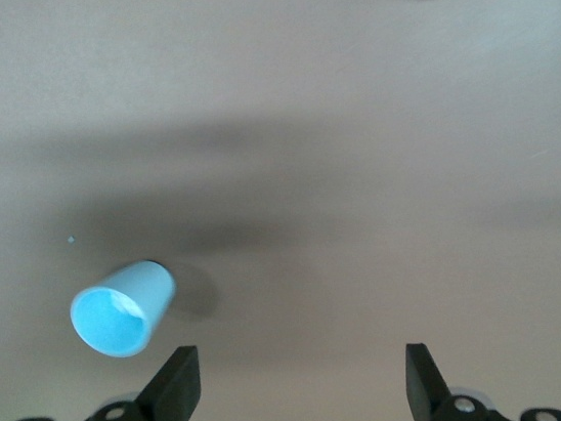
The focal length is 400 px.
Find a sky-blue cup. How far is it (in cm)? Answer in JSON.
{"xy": [117, 313], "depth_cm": 41.5}
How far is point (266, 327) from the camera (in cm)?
46.3
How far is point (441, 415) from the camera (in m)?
0.103
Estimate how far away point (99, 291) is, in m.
0.398
